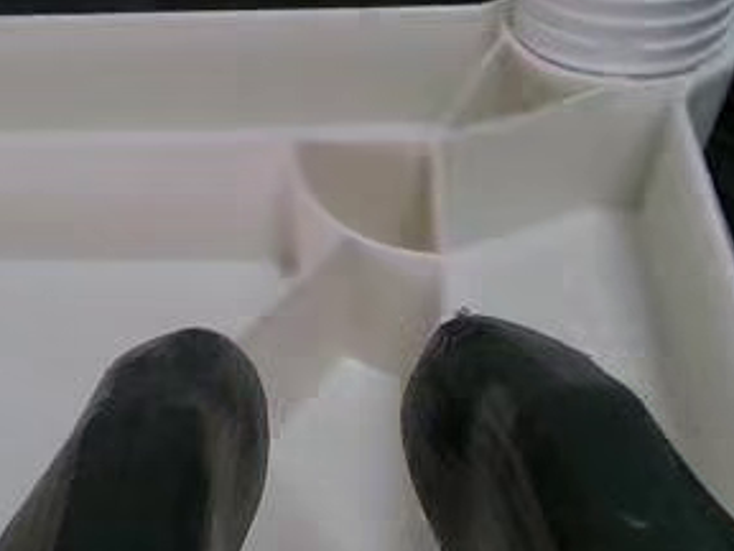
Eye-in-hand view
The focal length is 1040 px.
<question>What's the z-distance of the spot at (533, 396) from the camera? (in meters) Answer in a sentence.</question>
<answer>The range from the camera to the spot at (533, 396) is 0.077 m.</answer>
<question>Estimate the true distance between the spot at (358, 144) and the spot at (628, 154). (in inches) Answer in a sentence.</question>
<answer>The distance from the spot at (358, 144) to the spot at (628, 154) is 2.1 in.</answer>
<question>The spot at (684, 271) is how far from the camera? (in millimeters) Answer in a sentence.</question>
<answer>The distance from the camera to the spot at (684, 271) is 201 mm.</answer>
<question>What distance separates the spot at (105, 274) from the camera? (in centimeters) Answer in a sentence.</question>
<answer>In this image, the depth of the spot at (105, 274) is roughly 20.8 cm.</answer>
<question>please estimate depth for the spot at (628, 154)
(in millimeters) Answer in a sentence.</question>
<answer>The camera is separated from the spot at (628, 154) by 208 mm.</answer>
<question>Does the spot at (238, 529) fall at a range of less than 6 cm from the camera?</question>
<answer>No.</answer>
